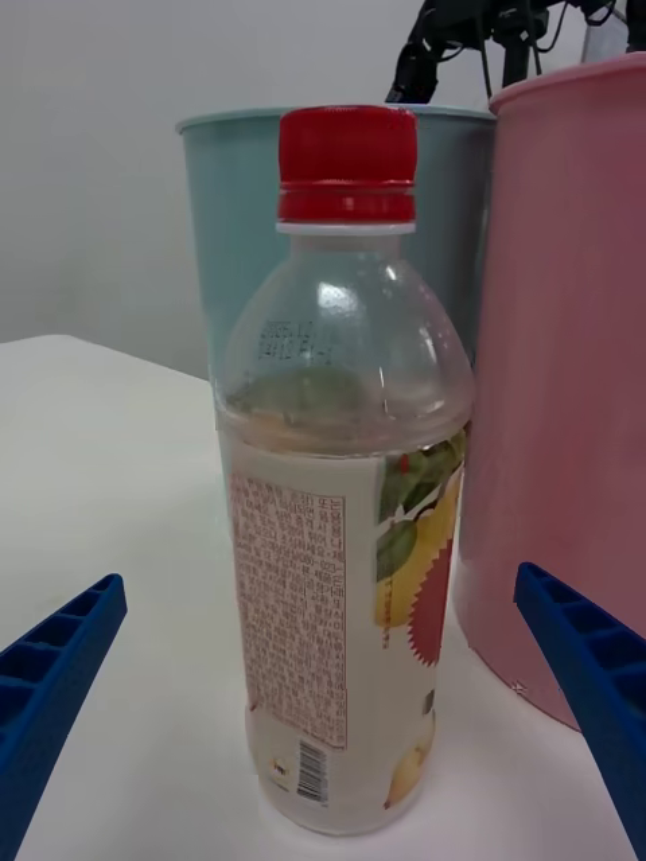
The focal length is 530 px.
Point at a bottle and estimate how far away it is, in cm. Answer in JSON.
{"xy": [343, 471], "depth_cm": 11.4}
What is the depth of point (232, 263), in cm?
23.8
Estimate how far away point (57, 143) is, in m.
1.179
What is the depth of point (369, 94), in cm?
186.9
